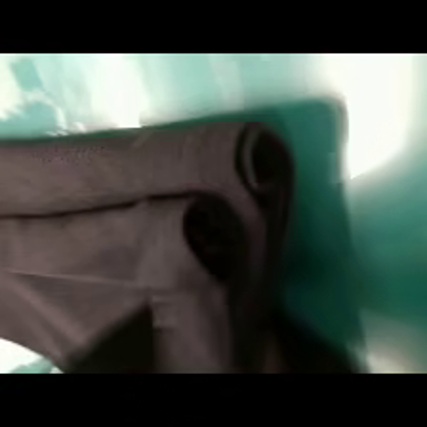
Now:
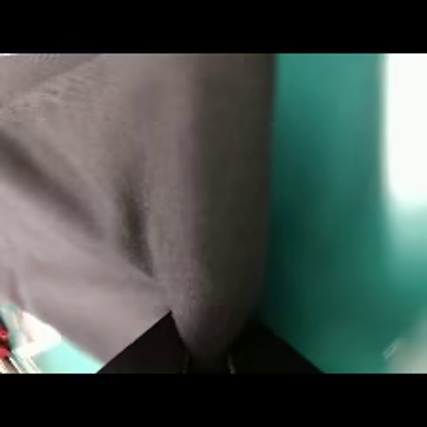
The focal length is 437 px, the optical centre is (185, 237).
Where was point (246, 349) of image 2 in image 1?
on the gripper
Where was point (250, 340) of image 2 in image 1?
on the gripper
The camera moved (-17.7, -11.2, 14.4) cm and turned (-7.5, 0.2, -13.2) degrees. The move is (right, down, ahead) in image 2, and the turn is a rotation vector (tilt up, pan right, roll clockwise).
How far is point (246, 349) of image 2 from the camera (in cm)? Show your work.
Match in image 1: it moves with the camera, so can't triangulate
Depth by eye ≈ 14.2 cm
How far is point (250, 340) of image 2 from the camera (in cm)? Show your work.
Match in image 1: it moves with the camera, so can't triangulate
Depth by eye ≈ 14.7 cm
